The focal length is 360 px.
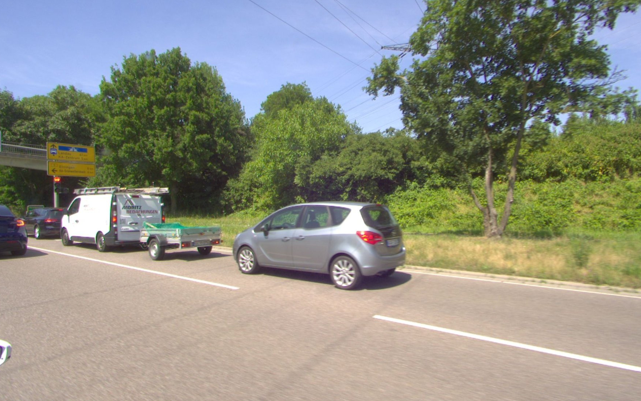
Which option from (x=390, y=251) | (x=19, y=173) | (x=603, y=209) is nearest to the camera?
(x=390, y=251)

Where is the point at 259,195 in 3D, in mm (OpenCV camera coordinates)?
(-5006, -416, 29391)

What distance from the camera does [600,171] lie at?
17368 mm

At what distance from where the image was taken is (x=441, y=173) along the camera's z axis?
2067cm

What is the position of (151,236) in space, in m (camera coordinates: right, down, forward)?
(-4.97, 1.03, 10.61)

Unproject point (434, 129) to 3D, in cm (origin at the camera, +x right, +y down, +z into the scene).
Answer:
(328, -196, 1024)

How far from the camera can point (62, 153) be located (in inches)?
1064

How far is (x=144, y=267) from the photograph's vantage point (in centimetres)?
895

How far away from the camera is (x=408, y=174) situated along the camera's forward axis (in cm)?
2252

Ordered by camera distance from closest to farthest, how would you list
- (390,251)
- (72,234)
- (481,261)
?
(390,251) → (481,261) → (72,234)

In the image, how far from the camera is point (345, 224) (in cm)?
669

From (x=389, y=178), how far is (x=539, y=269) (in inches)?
563

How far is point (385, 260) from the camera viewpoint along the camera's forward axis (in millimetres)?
6492

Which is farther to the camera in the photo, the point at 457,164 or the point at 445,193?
the point at 445,193

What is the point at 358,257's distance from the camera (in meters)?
6.41

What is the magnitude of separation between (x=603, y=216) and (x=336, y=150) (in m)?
15.6

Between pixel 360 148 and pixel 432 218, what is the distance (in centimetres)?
713

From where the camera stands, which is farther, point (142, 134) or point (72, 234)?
point (142, 134)

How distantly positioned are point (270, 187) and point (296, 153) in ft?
10.5

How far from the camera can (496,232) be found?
988 cm

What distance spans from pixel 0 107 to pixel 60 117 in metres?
4.82

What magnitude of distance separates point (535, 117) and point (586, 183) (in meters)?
11.1

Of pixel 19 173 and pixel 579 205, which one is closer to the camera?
pixel 579 205
